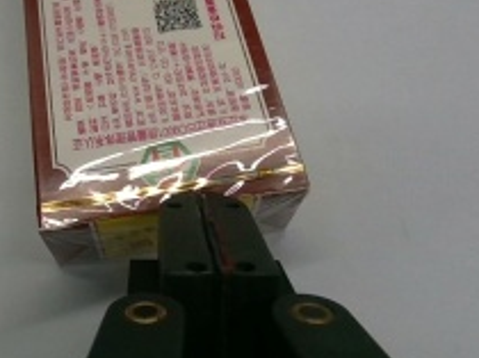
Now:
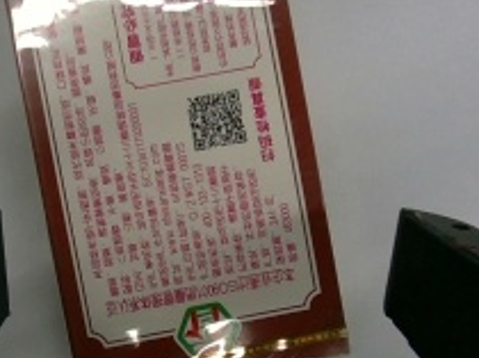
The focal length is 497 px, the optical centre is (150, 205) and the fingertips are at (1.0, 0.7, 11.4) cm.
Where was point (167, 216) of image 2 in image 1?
[133, 75]
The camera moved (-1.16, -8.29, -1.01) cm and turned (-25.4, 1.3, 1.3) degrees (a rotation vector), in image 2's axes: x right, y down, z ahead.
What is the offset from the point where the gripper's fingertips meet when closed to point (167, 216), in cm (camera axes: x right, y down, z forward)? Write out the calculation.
In image 1: (133, 75)
Lens distortion: small
Corrected for the turn = (133, 75) rotated by (25.4, -1.3, -1.3) degrees = (109, -213)
Parallax in y = -213 - 216 = -429 px
Pixels from centre = -213 - 205 = -418 px
Depth = (focal length × move down - pixels from centre × move ahead) / parallax = (497 × (-8.29) - (-418) × (-1.01)) / (-429) = (-4120.13 - 422.18) / (-429) = -4542.31 / (-429) = 10.6 cm
Right of the camera = (x - centre x) × depth / focal length = (167 - 150) × 10.6 / 497 = 0.4 cm
Down from the camera = (y - centre y) × depth / focal length = (216 - 205) × 10.6 / 497 = 0.2 cm
Offset = (right, down, depth) - fingertips = (0.4, 0.2, 10.6) - (1.0, 0.7, 11.4) = (-0.6, -0.5, -0.8) cm
Between the fingers? yes
